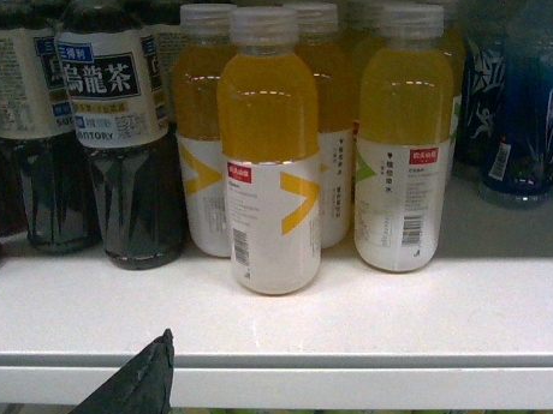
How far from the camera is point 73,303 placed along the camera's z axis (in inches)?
13.98

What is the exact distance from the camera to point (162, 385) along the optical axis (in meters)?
0.093

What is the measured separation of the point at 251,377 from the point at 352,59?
22.7 centimetres

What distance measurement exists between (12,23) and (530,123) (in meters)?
0.421

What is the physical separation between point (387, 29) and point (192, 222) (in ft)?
0.660

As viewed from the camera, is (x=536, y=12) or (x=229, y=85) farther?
(x=536, y=12)

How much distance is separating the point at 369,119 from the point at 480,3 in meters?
0.262

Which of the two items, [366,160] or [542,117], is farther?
[542,117]

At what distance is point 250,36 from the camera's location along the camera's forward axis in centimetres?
28.7

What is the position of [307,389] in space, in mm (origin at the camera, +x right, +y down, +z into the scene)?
(19, 116, 298)

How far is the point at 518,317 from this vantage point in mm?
316

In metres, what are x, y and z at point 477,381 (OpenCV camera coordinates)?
(0.127, 0.110, 0.287)

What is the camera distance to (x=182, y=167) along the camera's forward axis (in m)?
0.370

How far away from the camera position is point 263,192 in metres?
0.306

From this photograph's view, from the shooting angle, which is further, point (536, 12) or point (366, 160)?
point (536, 12)

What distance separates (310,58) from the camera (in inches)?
13.06

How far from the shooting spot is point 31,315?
1.138 ft

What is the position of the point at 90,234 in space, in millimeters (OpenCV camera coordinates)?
(-153, 24, 416)

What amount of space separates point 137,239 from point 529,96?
0.363 m

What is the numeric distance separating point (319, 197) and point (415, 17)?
138 mm

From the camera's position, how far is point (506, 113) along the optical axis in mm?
446
